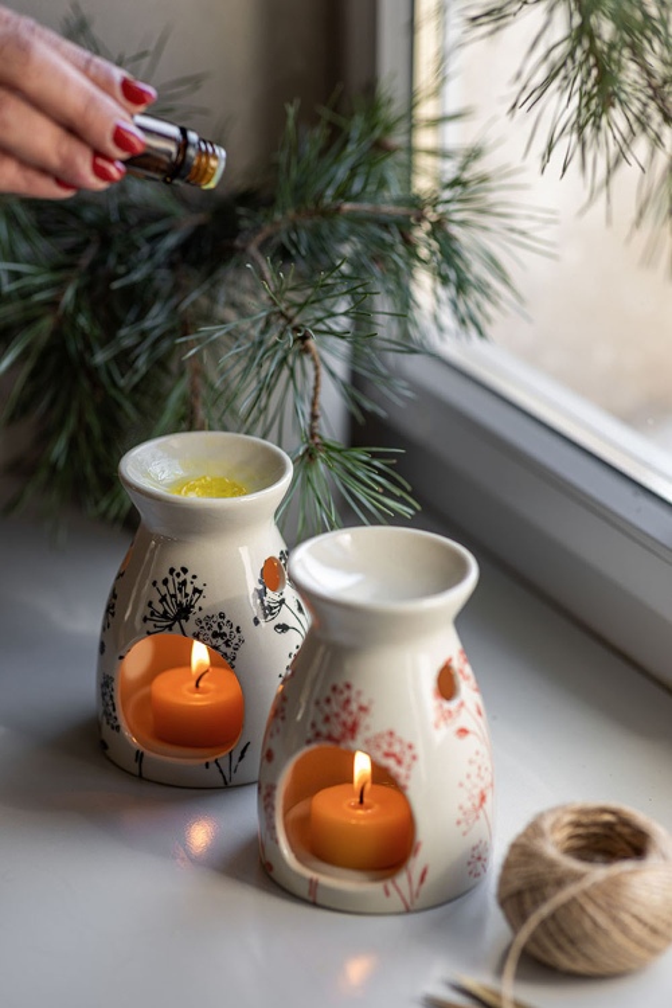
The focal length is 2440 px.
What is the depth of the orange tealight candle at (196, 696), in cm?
95.1
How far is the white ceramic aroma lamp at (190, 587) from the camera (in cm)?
93.7
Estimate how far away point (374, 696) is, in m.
0.87
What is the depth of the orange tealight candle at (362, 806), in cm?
88.3
